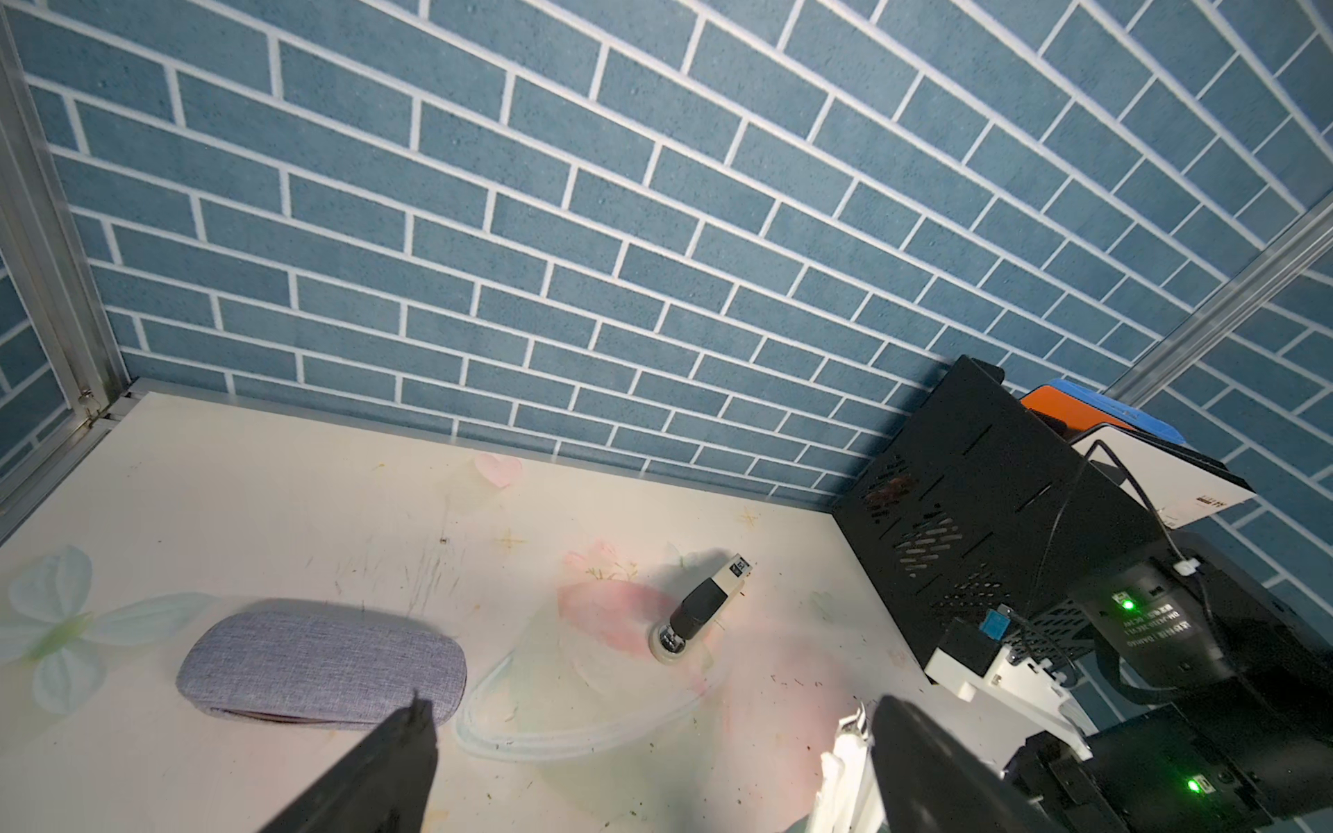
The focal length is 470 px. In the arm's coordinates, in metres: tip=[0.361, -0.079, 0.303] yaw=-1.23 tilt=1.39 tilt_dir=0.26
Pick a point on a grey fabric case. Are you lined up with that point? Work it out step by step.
Grey fabric case: at (321, 659)
Where the gripper would land if it went straight down: below the picture
Error right in the picture ≈ -0.124 m
Error up in the picture ≈ 0.116 m
Picture right, in the arm's axes = (cos(yaw), sin(yaw)) = (cos(-1.23), sin(-1.23)) = (0.334, -0.942)
Picture up, in the arm's axes = (-sin(yaw), cos(yaw)) = (0.942, 0.334)
Move = error right · picture right + error up · picture up = -0.124 · (0.334, -0.942) + 0.116 · (0.942, 0.334) = (0.068, 0.156) m
Target = tip + move = (0.361, -0.079) + (0.068, 0.156) = (0.429, 0.077) m
Distance to move = √(0.068² + 0.156²) = 0.170 m
Lined up (within 0.02 m)? 0.170 ≥ 0.02, so no
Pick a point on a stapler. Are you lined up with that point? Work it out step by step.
Stapler: at (702, 607)
Where the gripper would land if it went straight down: below the picture
Error right in the picture ≈ 0.147 m
Error up in the picture ≈ 0.205 m
Picture right, in the arm's axes = (cos(yaw), sin(yaw)) = (cos(-1.23), sin(-1.23)) = (0.334, -0.942)
Picture up, in the arm's axes = (-sin(yaw), cos(yaw)) = (0.942, 0.334)
Move = error right · picture right + error up · picture up = 0.147 · (0.334, -0.942) + 0.205 · (0.942, 0.334) = (0.242, -0.070) m
Target = tip + move = (0.361, -0.079) + (0.242, -0.070) = (0.603, -0.149) m
Distance to move = √(0.242² + (-0.070)²) = 0.252 m
Lined up (within 0.02 m)? 0.252 ≥ 0.02, so no
